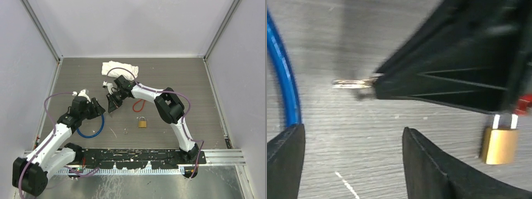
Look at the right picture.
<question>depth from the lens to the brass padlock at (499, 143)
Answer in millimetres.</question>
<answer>349 millimetres.</answer>
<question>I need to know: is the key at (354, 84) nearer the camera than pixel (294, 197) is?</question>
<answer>No</answer>
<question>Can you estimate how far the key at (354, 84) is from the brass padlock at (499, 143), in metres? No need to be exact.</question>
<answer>0.19 metres</answer>
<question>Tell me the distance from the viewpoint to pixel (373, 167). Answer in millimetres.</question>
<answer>Its depth is about 274 millimetres.</answer>
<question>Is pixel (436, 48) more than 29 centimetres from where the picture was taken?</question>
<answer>No</answer>
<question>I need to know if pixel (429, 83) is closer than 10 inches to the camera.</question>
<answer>Yes</answer>
